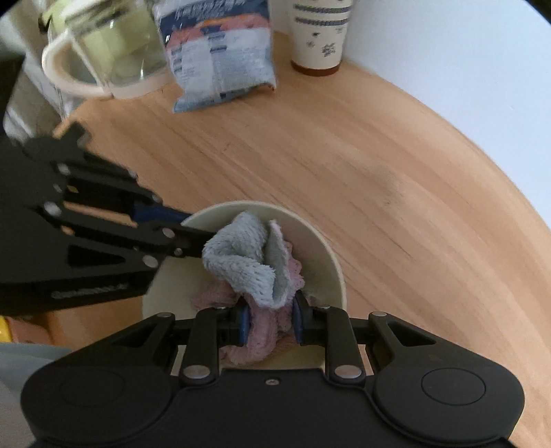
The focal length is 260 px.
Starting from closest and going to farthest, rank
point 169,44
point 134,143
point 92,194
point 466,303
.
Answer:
point 92,194
point 466,303
point 169,44
point 134,143

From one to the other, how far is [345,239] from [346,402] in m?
0.17

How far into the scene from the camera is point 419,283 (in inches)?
7.63

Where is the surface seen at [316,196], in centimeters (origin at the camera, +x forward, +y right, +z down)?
(22.3, 3.5, -3.7)

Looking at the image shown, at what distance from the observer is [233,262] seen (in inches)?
4.57

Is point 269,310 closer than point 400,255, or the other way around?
point 269,310

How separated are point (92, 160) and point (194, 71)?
6.84 inches

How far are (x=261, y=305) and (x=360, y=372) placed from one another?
2.50 inches

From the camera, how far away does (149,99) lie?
0.28 m

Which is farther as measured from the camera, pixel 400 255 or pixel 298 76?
pixel 298 76

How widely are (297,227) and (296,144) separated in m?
0.14

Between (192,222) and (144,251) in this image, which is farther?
(192,222)

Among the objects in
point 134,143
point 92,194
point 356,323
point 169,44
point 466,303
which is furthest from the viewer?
point 134,143

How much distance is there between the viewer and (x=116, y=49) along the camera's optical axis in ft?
0.71

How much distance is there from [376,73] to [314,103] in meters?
0.12

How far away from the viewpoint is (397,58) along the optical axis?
23.0cm

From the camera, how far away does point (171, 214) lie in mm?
145

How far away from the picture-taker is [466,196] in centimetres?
21.5

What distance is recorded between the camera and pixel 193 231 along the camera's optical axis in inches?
5.37

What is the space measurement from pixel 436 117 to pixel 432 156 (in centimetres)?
7.1

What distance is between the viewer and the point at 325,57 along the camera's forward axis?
9.71 inches

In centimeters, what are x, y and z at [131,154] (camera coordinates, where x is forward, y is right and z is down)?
(25.5, -17.3, -9.9)

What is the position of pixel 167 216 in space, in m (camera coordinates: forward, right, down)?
(0.145, -0.067, -0.013)
